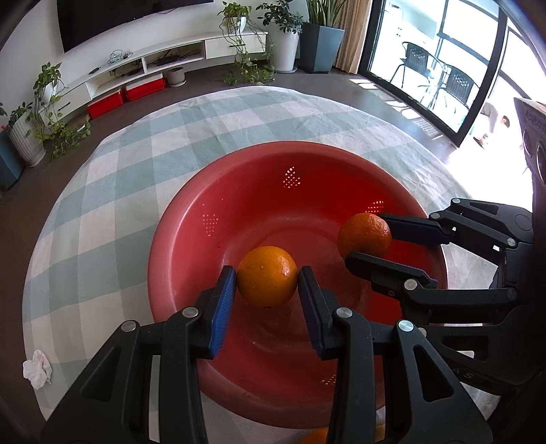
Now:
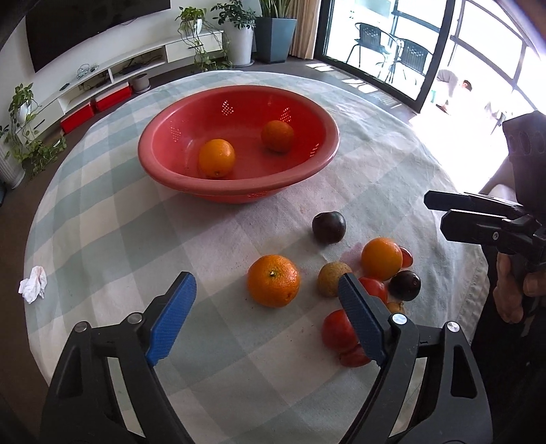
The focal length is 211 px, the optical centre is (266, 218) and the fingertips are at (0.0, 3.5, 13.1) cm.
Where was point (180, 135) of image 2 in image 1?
[217, 223]
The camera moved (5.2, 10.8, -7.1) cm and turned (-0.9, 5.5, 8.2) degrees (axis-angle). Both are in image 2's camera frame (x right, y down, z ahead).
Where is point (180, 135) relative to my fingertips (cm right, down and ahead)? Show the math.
Same point in image 1: (217, 223)
Lens distortion: too large to triangulate
Depth by eye ~ 22.4 cm
Right of the camera ~ -10.3 cm
Down from the camera ~ -10.0 cm
From the fingertips = (right, down, depth) - fingertips = (-10.3, -10.0, 22.4) - (0.0, 3.5, 13.1) = (-10.3, -13.5, 9.3) cm
Between the fingers? no
